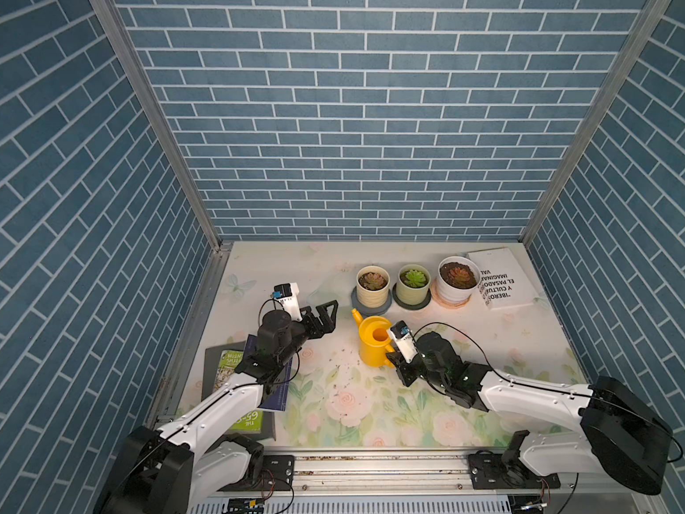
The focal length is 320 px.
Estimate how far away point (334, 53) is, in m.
0.789
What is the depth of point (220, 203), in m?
1.138
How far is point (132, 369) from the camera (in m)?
0.813
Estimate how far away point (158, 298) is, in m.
0.916
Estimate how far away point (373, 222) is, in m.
1.189
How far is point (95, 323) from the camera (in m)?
0.703
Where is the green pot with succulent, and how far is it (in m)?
(413, 280), 1.019 m
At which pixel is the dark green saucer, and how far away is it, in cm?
(395, 298), 105.3 cm
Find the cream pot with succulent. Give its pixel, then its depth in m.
(372, 282), 1.010 m
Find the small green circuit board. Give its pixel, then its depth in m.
(236, 506), 0.733 m
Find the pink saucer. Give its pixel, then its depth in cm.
(441, 302), 104.8 cm
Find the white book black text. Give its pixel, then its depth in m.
(504, 283), 1.062 m
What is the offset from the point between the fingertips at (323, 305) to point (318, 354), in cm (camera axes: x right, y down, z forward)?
-2.5, 15.6, 11.1
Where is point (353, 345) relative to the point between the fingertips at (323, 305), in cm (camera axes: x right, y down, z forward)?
7.5, 13.1, 12.5
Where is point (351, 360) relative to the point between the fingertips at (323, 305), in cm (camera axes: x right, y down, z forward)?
7.2, 17.1, 10.0
